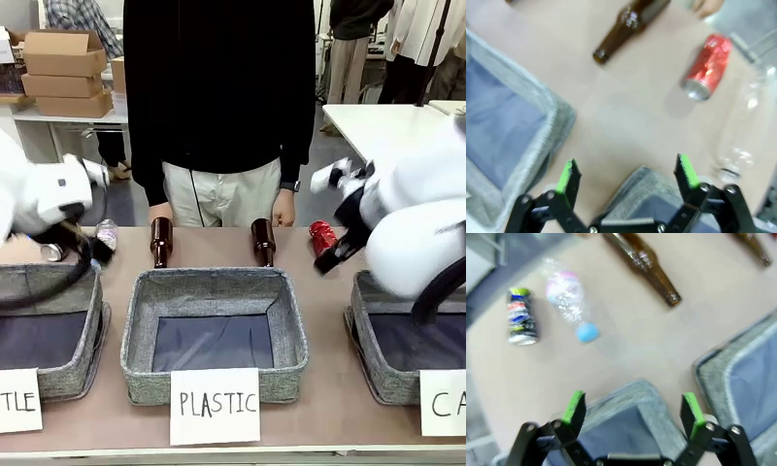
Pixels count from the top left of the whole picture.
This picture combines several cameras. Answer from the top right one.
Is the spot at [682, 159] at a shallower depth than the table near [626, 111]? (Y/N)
Y.
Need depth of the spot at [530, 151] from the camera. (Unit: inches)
Roughly 9.7 in.
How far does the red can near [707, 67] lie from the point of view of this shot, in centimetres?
It's roughly 25.9 cm from the lens.
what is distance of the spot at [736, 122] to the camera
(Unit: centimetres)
I'd estimate 30.4 cm.
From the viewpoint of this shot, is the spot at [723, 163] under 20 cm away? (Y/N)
N.
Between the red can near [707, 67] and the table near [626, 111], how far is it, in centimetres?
The distance is about 15.3 cm.
